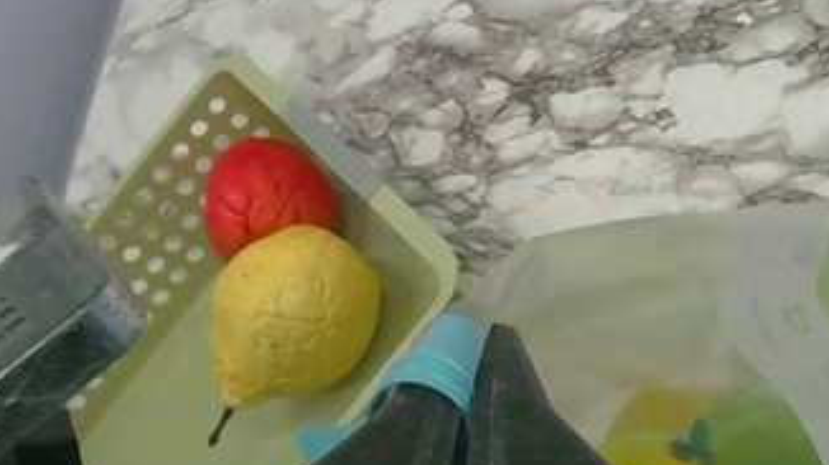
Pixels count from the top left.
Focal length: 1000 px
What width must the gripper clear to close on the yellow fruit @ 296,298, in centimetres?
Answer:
Around 8 centimetres
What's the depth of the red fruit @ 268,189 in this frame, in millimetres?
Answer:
Around 475 millimetres
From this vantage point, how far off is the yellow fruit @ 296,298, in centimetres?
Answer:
Around 43 centimetres
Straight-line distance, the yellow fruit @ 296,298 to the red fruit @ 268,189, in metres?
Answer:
Around 0.07 metres
